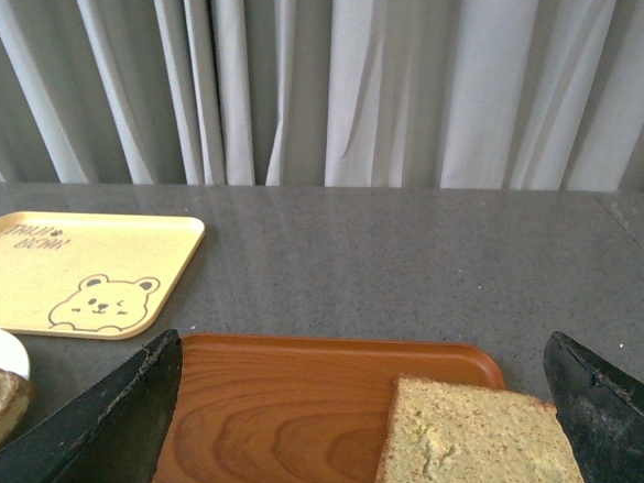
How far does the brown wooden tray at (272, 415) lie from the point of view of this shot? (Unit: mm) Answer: 355 mm
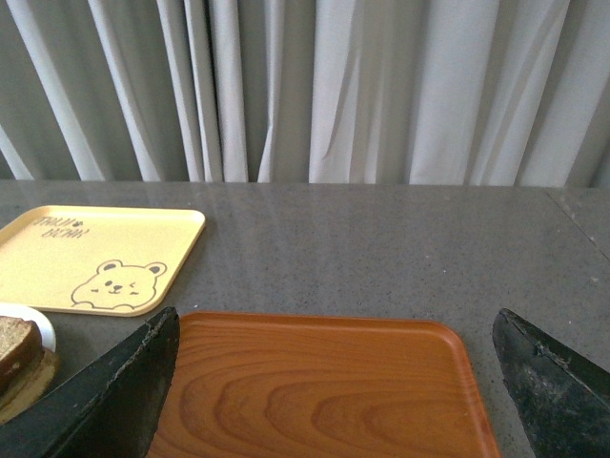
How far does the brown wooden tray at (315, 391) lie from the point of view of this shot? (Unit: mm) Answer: 344 mm
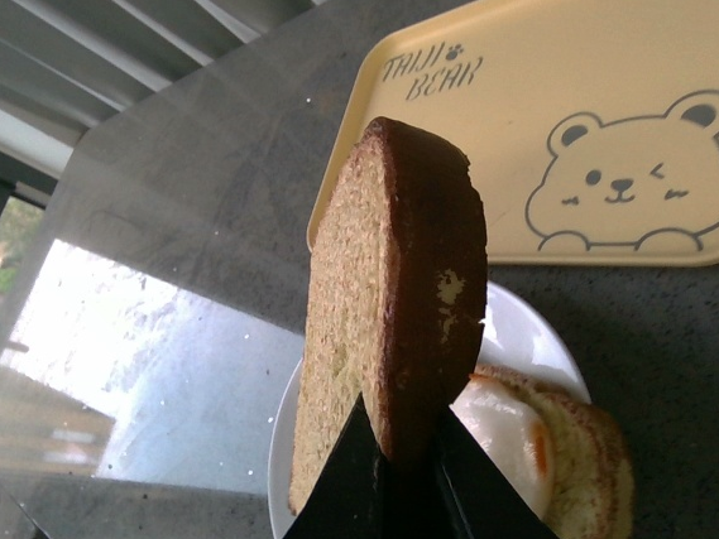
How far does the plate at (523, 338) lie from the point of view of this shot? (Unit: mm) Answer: 242 mm
